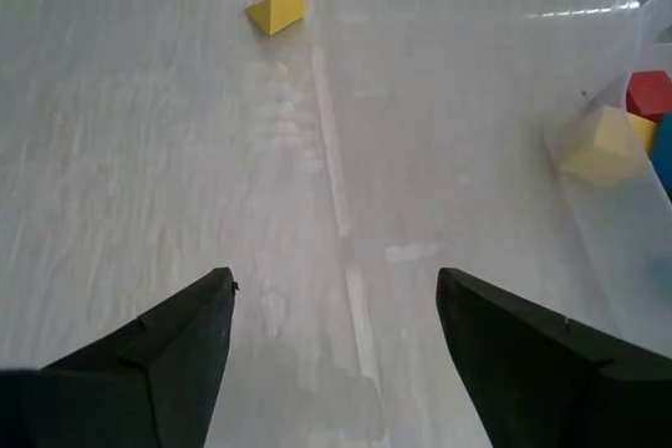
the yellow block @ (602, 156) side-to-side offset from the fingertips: right by 159mm
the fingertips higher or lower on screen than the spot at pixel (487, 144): lower
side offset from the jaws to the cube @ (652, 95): right by 196mm
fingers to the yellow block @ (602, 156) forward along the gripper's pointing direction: 125mm
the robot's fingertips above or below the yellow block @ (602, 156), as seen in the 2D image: below
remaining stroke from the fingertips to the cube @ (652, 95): 148mm
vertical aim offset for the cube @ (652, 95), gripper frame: up by 44mm
